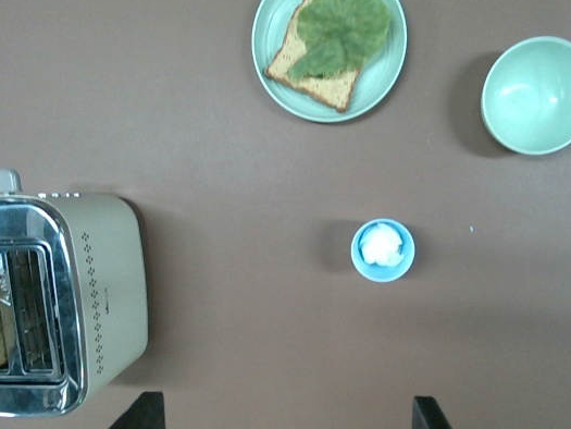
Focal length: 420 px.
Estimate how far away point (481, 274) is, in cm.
59.3
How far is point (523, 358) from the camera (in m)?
0.606
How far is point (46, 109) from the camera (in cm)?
59.5
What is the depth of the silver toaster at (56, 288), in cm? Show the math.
True span ≈ 25.6 cm
Endpoints: (56, 193), (56, 414)
Span in the image = 414 − 193 = 221 px
Depth = focal length × true span / span in the image = 420 × 25.6 / 221 = 48.7 cm
